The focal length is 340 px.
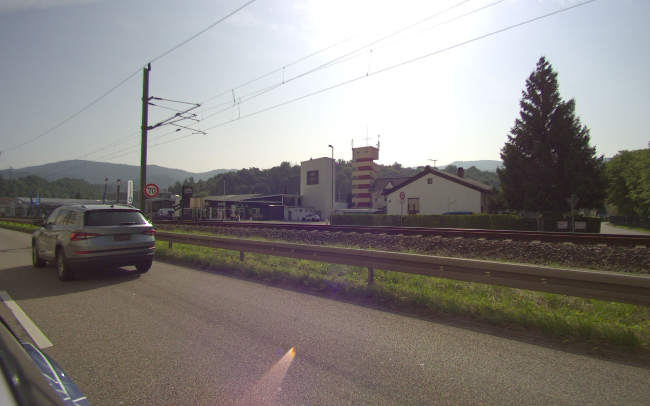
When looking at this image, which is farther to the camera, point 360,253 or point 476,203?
point 476,203

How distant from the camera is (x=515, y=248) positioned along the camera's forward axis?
812cm

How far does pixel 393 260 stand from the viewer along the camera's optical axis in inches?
340

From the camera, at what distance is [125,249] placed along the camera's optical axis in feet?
19.1

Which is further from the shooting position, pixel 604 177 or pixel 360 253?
pixel 604 177

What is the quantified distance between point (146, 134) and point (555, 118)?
2914 centimetres

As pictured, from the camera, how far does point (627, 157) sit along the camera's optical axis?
166 ft

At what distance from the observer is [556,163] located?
25.8 m

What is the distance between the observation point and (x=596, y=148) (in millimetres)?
24292

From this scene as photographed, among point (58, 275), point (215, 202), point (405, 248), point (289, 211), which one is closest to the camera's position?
point (58, 275)

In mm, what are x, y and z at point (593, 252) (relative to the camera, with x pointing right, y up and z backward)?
(5720, -1022, -7064)

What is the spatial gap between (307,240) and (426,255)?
4637 mm

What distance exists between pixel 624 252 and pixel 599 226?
21.4 meters

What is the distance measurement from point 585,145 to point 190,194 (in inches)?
1937

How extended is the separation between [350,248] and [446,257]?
312 centimetres

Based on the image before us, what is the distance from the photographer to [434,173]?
105 feet

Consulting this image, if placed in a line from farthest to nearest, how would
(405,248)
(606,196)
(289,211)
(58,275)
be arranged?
(289,211) → (606,196) → (405,248) → (58,275)

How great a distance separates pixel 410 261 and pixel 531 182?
22571 millimetres

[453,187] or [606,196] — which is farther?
[453,187]

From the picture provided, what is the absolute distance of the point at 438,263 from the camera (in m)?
7.69

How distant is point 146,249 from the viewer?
236 inches

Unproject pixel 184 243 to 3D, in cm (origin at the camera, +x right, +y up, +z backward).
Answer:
(-273, -81, -680)

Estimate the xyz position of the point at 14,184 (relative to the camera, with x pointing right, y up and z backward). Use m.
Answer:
(-54.18, 3.01, -59.82)
